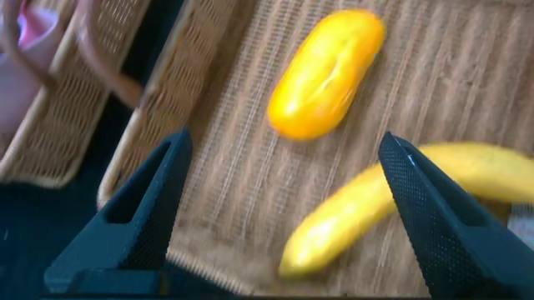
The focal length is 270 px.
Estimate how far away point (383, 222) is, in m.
0.222
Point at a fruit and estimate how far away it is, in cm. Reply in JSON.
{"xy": [314, 92], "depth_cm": 20.4}
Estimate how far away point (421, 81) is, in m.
0.239
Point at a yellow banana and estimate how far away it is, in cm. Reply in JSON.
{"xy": [490, 170], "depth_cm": 17.3}
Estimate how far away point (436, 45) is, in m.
0.242
